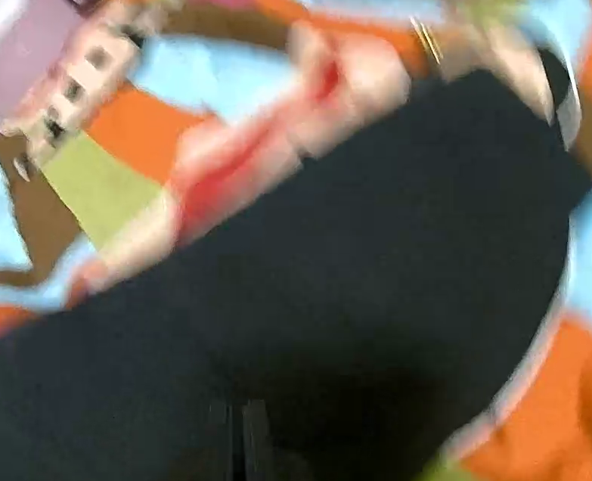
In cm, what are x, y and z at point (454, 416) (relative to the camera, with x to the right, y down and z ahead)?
(6.8, 7.1, 17.6)

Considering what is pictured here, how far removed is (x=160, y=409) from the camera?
0.164m

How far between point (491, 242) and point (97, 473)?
0.642 feet

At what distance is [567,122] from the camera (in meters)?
0.236

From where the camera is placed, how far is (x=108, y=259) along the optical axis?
337 mm

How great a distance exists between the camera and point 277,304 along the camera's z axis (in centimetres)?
19.2

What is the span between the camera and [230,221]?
22.1cm

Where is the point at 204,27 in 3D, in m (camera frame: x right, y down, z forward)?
(-0.098, -0.250, 0.493)

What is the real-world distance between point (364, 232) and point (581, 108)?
6.50 inches

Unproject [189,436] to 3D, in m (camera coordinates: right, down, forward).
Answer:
(-0.038, 0.071, 0.156)

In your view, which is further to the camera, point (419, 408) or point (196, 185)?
point (196, 185)

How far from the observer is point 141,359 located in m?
0.179

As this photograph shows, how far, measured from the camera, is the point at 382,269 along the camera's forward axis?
7.84 inches

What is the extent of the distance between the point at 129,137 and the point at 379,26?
29.0 cm

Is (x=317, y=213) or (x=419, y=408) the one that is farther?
(x=317, y=213)

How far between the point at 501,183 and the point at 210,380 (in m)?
0.170

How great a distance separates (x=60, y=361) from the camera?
181 millimetres

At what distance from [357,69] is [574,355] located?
0.822 ft

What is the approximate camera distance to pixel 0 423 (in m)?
0.161

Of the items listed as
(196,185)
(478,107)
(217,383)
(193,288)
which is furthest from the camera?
(196,185)

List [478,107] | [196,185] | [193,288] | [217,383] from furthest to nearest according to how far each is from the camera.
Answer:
1. [196,185]
2. [478,107]
3. [193,288]
4. [217,383]

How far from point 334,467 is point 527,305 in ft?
0.369
